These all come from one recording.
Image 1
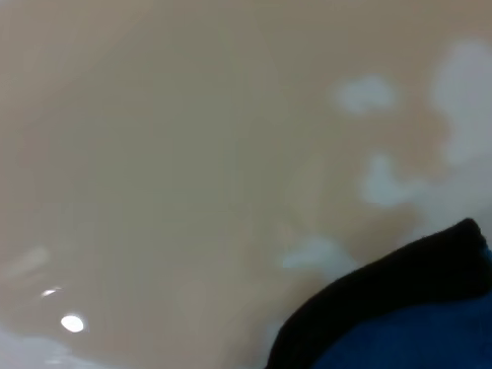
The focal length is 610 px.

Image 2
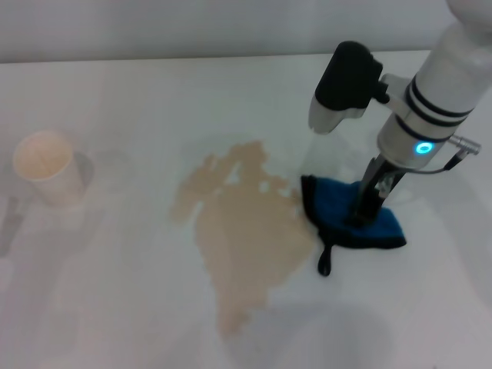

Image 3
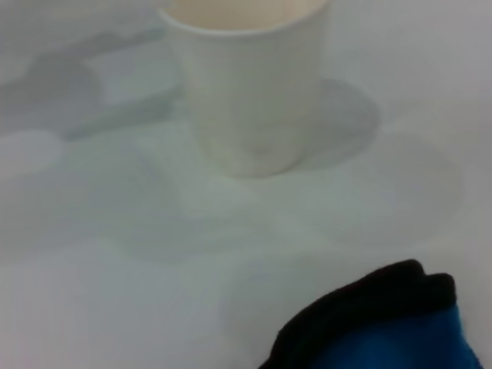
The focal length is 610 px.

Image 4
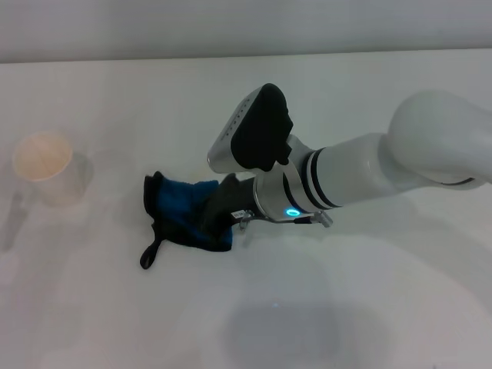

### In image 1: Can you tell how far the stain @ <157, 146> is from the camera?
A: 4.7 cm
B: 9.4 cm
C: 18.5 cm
C

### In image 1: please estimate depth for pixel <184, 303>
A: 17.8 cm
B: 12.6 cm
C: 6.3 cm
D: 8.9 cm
A

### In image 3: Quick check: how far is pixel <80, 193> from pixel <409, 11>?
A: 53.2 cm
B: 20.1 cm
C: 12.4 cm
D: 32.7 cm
B

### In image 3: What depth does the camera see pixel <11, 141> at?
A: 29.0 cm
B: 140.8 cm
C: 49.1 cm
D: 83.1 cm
A

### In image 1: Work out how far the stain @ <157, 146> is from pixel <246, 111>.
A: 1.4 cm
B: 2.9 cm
B

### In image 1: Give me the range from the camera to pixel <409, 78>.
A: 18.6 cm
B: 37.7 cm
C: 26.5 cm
A

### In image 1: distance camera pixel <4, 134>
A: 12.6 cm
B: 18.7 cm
B

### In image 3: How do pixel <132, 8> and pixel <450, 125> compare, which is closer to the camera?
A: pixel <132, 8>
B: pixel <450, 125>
B

